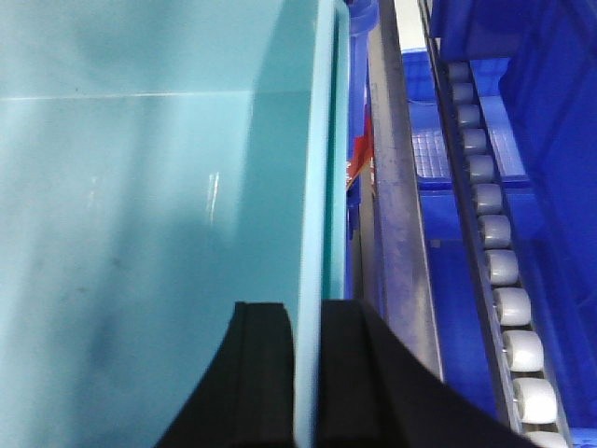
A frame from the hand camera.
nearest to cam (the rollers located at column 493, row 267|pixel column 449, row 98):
the rollers located at column 493, row 267
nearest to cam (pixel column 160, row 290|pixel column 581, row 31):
pixel column 160, row 290
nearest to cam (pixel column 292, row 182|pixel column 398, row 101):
pixel column 292, row 182
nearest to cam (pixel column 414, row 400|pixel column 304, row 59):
pixel column 414, row 400
